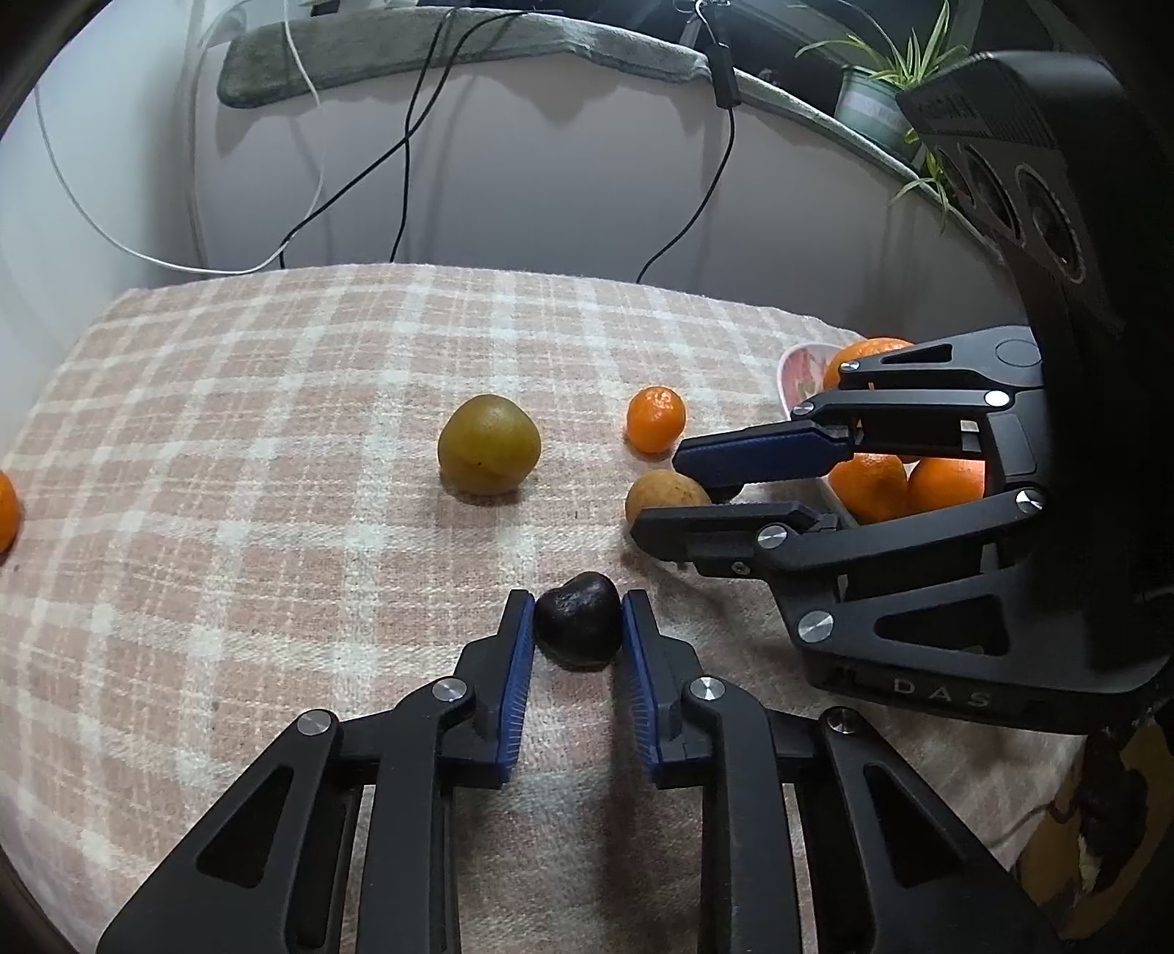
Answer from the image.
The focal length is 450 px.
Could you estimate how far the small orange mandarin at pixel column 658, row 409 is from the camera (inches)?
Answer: Around 6.7in.
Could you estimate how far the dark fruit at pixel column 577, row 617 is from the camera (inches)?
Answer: Around 4.4in.
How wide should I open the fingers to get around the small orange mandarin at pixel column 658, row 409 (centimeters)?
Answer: Around 2.4cm.
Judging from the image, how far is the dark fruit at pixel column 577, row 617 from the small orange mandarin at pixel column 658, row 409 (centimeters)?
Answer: Around 9.1cm.
